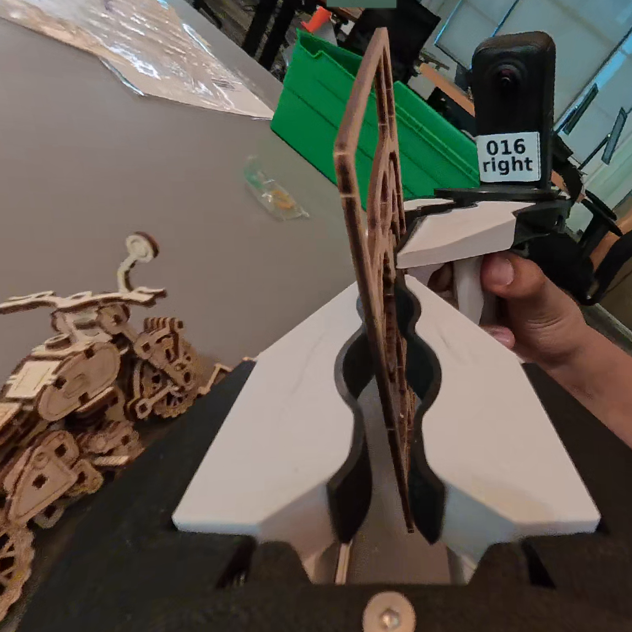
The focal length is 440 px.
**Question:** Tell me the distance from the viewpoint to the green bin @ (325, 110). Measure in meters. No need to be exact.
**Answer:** 0.47 meters or so.

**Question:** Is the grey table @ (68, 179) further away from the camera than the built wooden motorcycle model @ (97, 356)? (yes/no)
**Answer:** yes

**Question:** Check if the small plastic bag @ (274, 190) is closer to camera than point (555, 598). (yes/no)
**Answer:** no

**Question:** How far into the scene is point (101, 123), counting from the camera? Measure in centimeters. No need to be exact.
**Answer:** Maybe 35 centimeters.

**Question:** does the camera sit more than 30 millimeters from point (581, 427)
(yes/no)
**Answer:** yes

